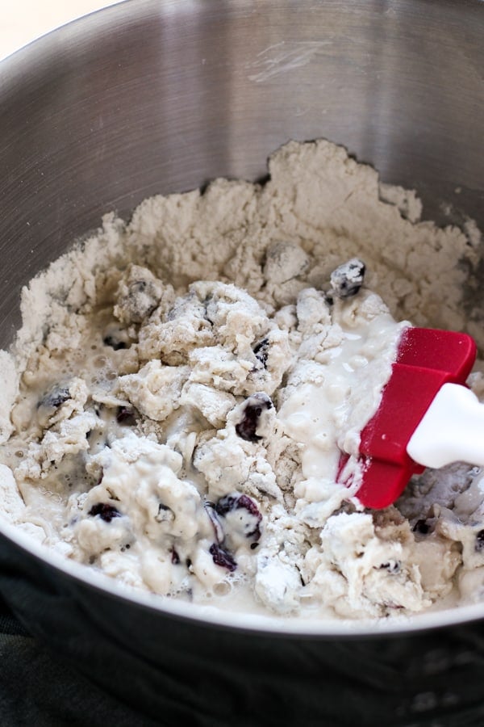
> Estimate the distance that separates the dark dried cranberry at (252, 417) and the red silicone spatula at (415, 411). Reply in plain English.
The straight-line distance between the dark dried cranberry at (252, 417) and the red silicone spatula at (415, 411) is 5.0 cm.
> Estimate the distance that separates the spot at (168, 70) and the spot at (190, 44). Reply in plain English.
The straight-line distance between the spot at (168, 70) and the spot at (190, 44) is 1.2 cm.
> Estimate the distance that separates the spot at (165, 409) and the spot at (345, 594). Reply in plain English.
The straight-line distance between the spot at (165, 409) and the spot at (345, 594) is 8.6 cm.
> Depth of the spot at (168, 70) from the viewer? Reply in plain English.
In camera coordinates, the spot at (168, 70) has a depth of 42.0 cm.
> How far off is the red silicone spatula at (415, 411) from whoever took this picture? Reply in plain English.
The estimated depth of the red silicone spatula at (415, 411) from the camera is 37.3 cm.
